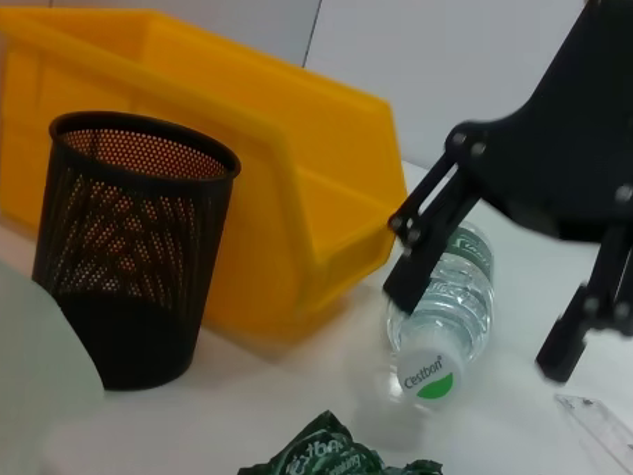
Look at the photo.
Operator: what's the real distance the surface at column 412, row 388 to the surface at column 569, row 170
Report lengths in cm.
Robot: Somewhere around 14.8 centimeters.
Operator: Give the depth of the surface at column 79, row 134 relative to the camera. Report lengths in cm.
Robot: I'd estimate 39.2 centimeters.
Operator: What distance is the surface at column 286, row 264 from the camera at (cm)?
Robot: Somewhere near 42.0 centimeters.
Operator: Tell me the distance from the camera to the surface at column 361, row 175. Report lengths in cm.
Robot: 52.8 centimeters or so.
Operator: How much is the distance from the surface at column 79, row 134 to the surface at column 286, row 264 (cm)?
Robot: Straight line: 11.4 centimeters.
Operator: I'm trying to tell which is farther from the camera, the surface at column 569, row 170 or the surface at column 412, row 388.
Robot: The more distant is the surface at column 412, row 388.
